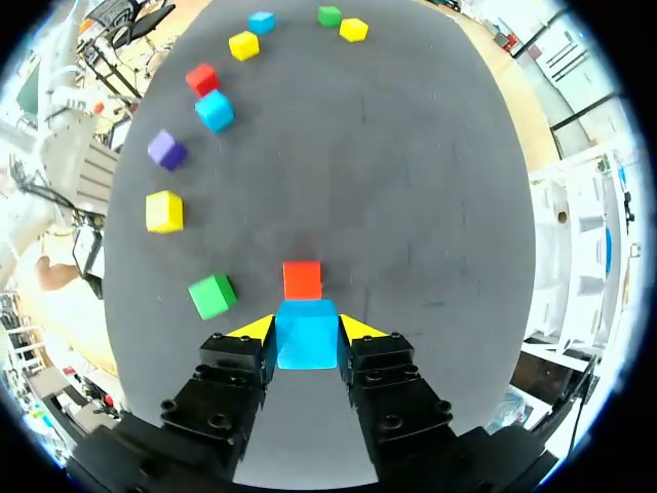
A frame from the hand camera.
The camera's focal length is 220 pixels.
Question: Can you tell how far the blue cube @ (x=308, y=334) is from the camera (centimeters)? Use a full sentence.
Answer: In camera coordinates, the blue cube @ (x=308, y=334) has a depth of 10.3 centimeters.

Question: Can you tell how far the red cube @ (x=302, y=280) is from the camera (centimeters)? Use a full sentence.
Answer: In camera coordinates, the red cube @ (x=302, y=280) has a depth of 17.5 centimeters.

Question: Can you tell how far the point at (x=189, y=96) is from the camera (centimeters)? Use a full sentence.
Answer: In camera coordinates, the point at (x=189, y=96) has a depth of 20.7 centimeters.

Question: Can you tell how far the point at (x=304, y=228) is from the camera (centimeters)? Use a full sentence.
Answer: In camera coordinates, the point at (x=304, y=228) has a depth of 20.7 centimeters.

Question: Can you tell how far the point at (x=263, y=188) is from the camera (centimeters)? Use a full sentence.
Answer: In camera coordinates, the point at (x=263, y=188) has a depth of 20.7 centimeters.

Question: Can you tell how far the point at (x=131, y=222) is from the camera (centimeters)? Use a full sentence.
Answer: In camera coordinates, the point at (x=131, y=222) has a depth of 19.5 centimeters.

